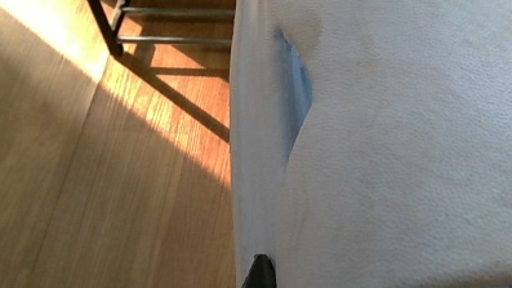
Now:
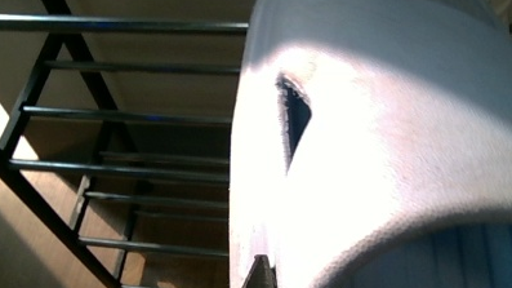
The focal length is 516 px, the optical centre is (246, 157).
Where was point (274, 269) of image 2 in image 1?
on the gripper
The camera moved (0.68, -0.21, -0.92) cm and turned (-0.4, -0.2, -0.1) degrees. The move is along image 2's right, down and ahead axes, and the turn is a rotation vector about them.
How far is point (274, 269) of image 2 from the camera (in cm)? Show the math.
Same point in image 1: it moves with the camera, so can't triangulate
Depth by eye ~ 8.7 cm
